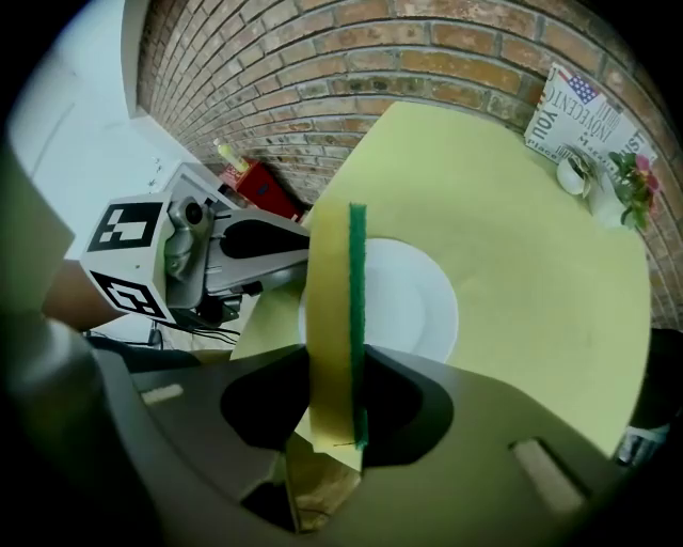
What is the distance between the camera and the spot at pixel (286, 181)? Answer: about 91.5 cm
What distance separates the spot at pixel (231, 175) from the camera? Answer: about 76.1 cm
How far apart, point to point, are the spot at pixel (245, 182) and the spot at pixel (238, 207)? Answer: about 80.4 cm
Estimate depth: the spot at pixel (238, 207). Answer: about 134.8 cm
From where this photo was taken, how far away is the spot at pixel (231, 293)? Answer: about 11.7 cm
Between the spot at pixel (374, 161) and the spot at pixel (231, 293), how far is it? Answer: about 24.9 cm
Is the camera more than 47 cm away from the spot at pixel (375, 159)? (Y/N) Answer: N
